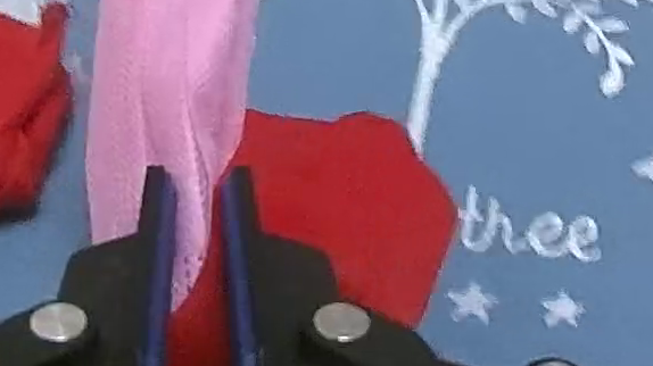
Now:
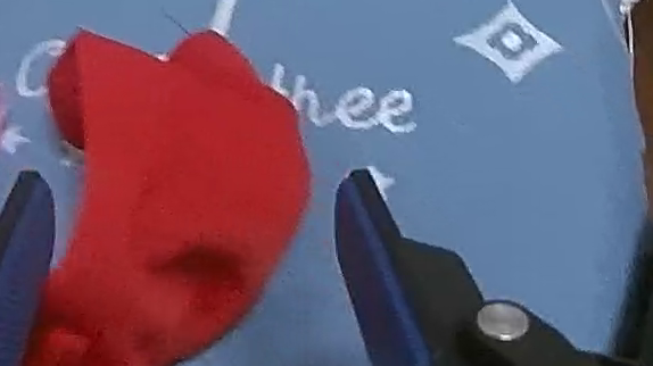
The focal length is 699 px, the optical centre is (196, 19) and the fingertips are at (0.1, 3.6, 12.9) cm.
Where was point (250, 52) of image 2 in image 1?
[443, 173]
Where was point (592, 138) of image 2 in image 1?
out of view
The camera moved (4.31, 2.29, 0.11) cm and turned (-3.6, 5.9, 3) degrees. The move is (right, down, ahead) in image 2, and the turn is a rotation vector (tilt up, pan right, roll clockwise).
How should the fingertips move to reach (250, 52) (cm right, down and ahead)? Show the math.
Match in image 1: (443, 173)
Lens distortion: too large to triangulate
Depth ~ 22.3 cm
Right of the camera = (x - centre x) * depth / focal length = (250 - 196) * 22.3 / 699 = 1.7 cm
Down from the camera = (y - centre y) * depth / focal length = (52 - 19) * 22.3 / 699 = 1.1 cm
From the fingertips = (right, down, depth) - fingertips = (1.7, 1.1, 22.3) - (0.1, 3.6, 12.9) = (1.6, -2.5, 9.4) cm
Would closing now pinch that exact spot? no
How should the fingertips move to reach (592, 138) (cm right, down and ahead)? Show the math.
Match in image 1: out of view, so can't triangulate
Depth ~ 17.5 cm
Right of the camera ~ 11.3 cm
Down from the camera ~ 3.4 cm
From the fingertips = (right, down, depth) - fingertips = (11.3, 3.4, 17.5) - (0.1, 3.6, 12.9) = (11.2, -0.2, 4.6) cm
Would closing now pinch that exact spot? no
